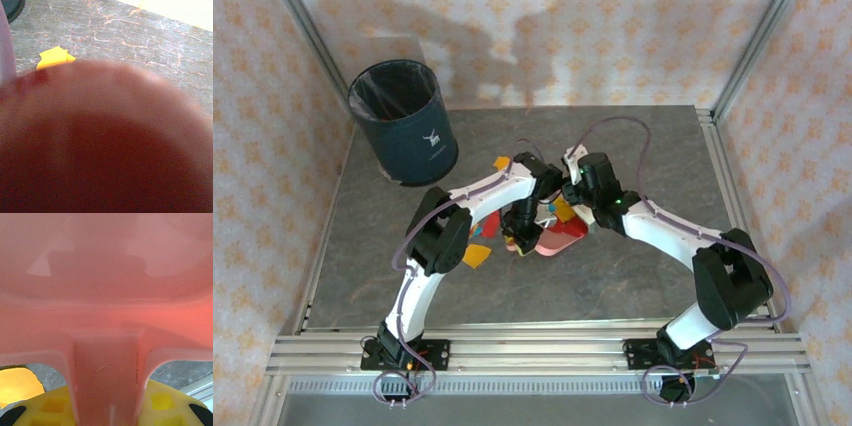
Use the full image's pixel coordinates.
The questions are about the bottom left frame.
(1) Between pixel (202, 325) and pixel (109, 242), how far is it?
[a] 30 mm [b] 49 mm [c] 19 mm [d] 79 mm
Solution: b
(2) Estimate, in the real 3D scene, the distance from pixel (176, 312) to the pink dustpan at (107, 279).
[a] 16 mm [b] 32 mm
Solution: b
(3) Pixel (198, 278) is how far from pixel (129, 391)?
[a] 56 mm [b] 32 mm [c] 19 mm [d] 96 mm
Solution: a
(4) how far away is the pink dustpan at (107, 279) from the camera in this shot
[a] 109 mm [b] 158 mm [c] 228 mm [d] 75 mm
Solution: d
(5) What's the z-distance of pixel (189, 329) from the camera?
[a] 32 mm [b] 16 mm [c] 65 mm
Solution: c
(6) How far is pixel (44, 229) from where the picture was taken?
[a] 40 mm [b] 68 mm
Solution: b
